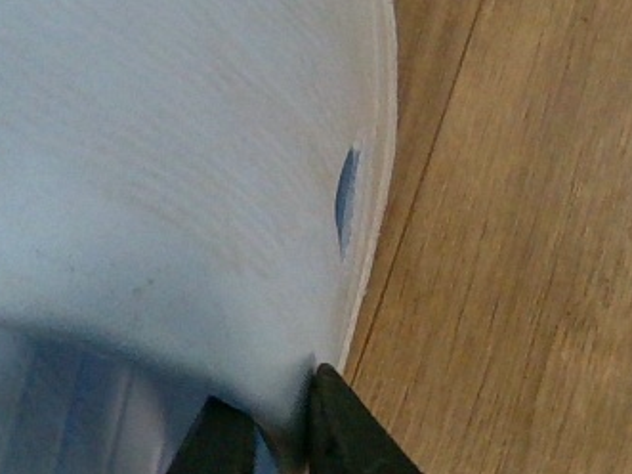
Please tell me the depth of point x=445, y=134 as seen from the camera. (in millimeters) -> 162
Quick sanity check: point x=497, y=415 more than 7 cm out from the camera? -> Yep.
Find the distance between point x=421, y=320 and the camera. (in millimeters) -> 156
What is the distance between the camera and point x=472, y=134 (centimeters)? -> 16.3
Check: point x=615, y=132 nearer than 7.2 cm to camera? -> Nope.
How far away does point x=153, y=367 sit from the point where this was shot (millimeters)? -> 85
